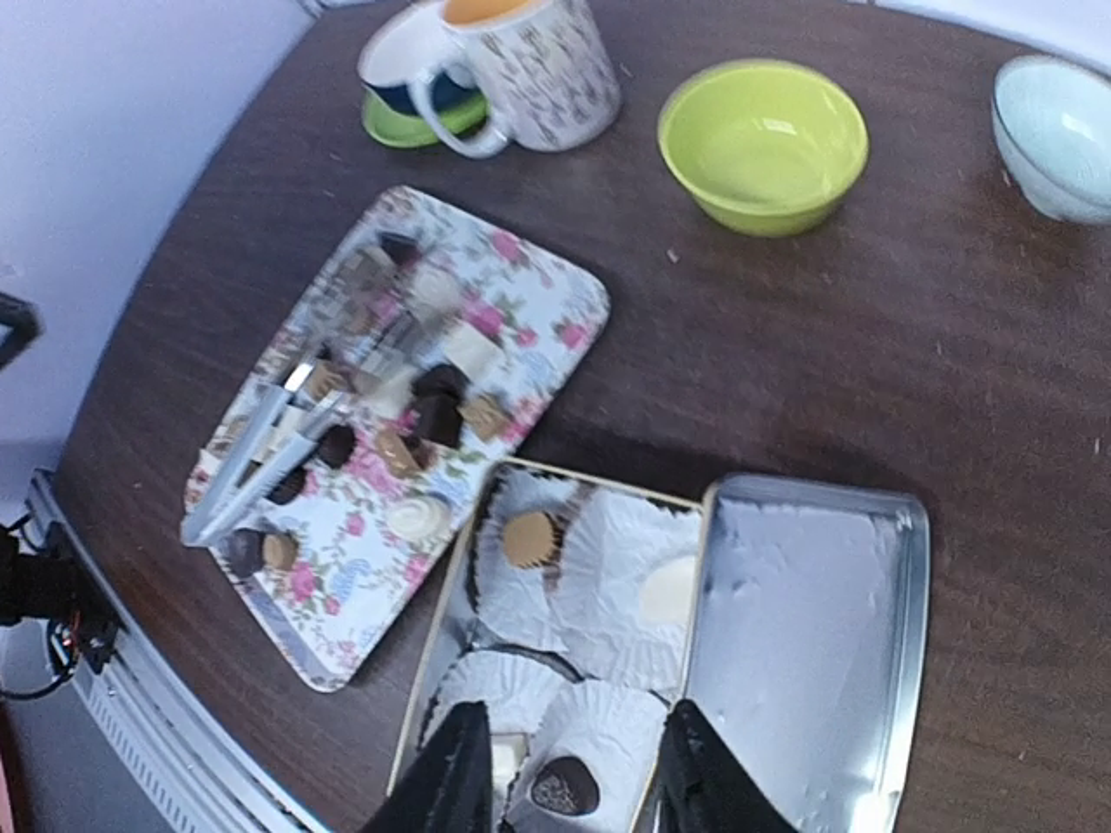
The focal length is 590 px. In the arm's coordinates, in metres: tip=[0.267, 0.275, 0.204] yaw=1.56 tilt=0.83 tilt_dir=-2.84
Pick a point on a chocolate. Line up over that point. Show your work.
Chocolate: at (565, 788)
Going straight down, the gripper lands at: (687, 667)
Error right in the image ~ -0.064 m
Error up in the image ~ -0.064 m
Image right, in the arm's axes = (cos(yaw), sin(yaw)) = (cos(1.56), sin(1.56)) = (0.011, 1.000)
Image up, in the arm's axes = (-sin(yaw), cos(yaw)) = (-1.000, 0.011)
Move = error right * image right + error up * image up = -0.064 * (0.011, 1.000) + (-0.064) * (-1.000, 0.011) = (0.063, -0.065) m
Target = tip + move = (0.267, 0.275) + (0.063, -0.065) = (0.330, 0.210) m
Distance to move = sqrt(0.063**2 + (-0.065)**2) = 0.091 m
Lined up already (within 0.02 m)? 0.091 >= 0.02, so no
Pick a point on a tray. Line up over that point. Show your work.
Tray: at (325, 615)
Going straight down, the gripper lands at: (687, 667)
Error right in the image ~ -0.224 m
Error up in the image ~ 0.021 m
Image right, in the arm's axes = (cos(yaw), sin(yaw)) = (cos(1.56), sin(1.56)) = (0.011, 1.000)
Image up, in the arm's axes = (-sin(yaw), cos(yaw)) = (-1.000, 0.011)
Move = error right * image right + error up * image up = -0.224 * (0.011, 1.000) + 0.021 * (-1.000, 0.011) = (-0.023, -0.224) m
Target = tip + move = (0.267, 0.275) + (-0.023, -0.224) = (0.244, 0.051) m
Distance to move = sqrt((-0.023)**2 + (-0.224)**2) = 0.225 m
Lined up already (within 0.02 m)? 0.225 >= 0.02, so no
